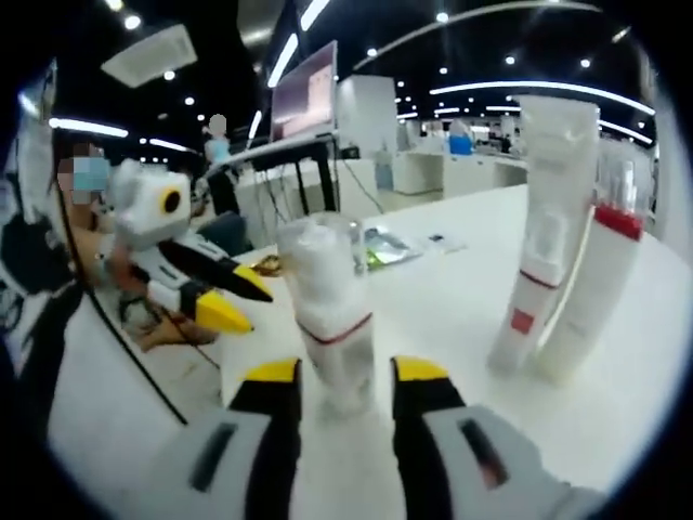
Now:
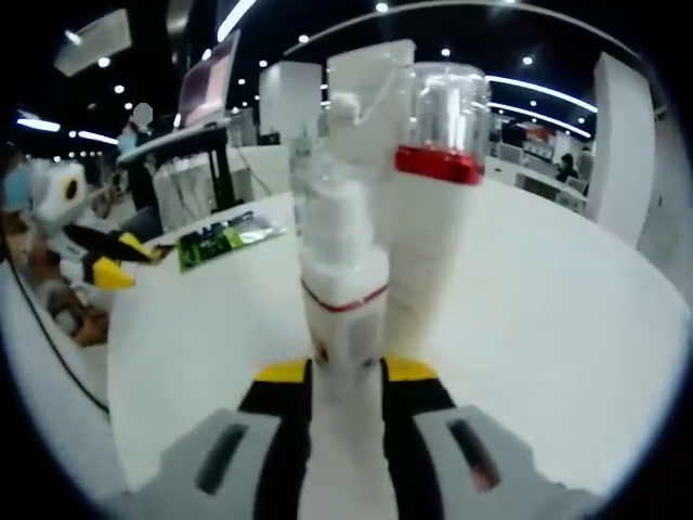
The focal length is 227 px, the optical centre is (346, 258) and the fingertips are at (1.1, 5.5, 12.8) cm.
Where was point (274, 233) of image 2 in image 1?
[412, 254]
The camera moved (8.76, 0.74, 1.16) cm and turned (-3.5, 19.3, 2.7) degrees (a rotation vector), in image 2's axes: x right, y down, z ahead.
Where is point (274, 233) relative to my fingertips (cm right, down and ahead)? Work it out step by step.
Same point in image 1: (412, 254)
Lens distortion: too large to triangulate
Depth ≈ 32.0 cm
Right of the camera ≈ -10.6 cm
Down from the camera ≈ -3.6 cm
Offset = (right, down, depth) − fingertips = (-10.6, -3.6, 32.0) − (1.1, 5.5, 12.8) = (-11.7, -9.1, 19.2) cm
Would the fingertips close on that exact spot? no
